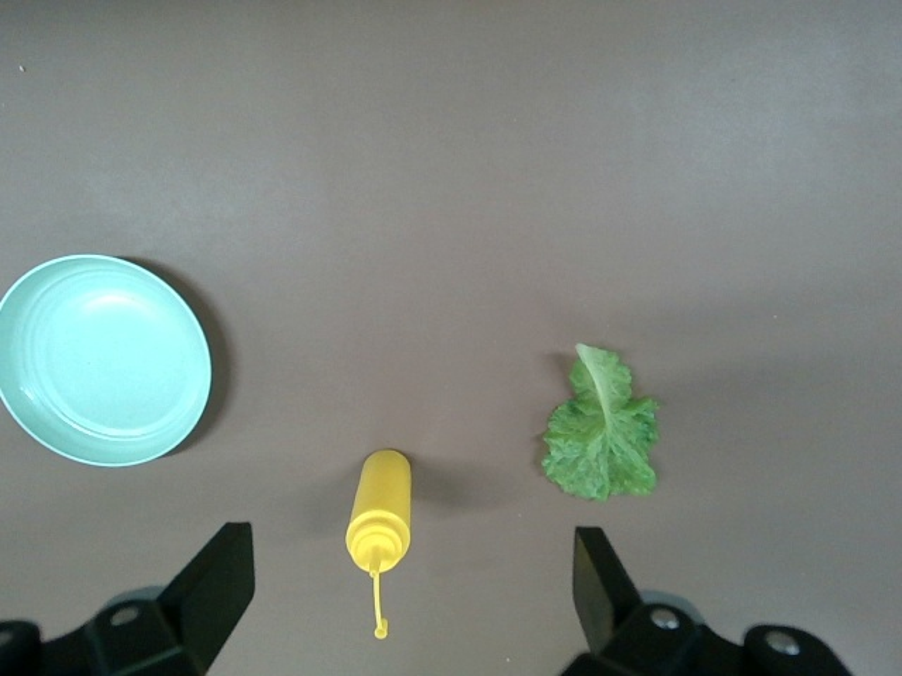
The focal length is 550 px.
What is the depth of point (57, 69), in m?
0.469
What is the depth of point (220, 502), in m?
0.547
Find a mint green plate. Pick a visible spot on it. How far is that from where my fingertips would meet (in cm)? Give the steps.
Where the fingertips would meet: at (418, 538), depth ~ 16.4 cm
Mint green plate: at (104, 352), depth ~ 51.0 cm
Forward = object depth - fingertip depth = 51.0 - 16.4 = 34.6 cm
Right of the fingertips ~ -31.9 cm
Down from the fingertips ~ -4.8 cm
Straight-line distance = sqrt(forward**2 + right**2 + down**2) = sqrt(34.6**2 + (-31.9)**2 + (-4.8)**2) = 47.3 cm
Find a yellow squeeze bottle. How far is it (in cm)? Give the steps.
Pixel: (377, 538)
Edges: (347, 535), (406, 549)
Apparent size = sqrt((406 - 347)**2 + (549 - 535)**2) = 61 px
True size ~ 4.6 cm
Distance = focal length * true size / apparent size = 550 * 4.6 / 61 = 41.5 cm
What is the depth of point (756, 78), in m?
0.477
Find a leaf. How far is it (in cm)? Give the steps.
Pixel: (599, 437)
Edges: (548, 420), (656, 426)
Apparent size = sqrt((656 - 548)**2 + (426 - 420)**2) = 108 px
True size ~ 10.7 cm
Distance = focal length * true size / apparent size = 550 * 10.7 / 108 = 54.5 cm
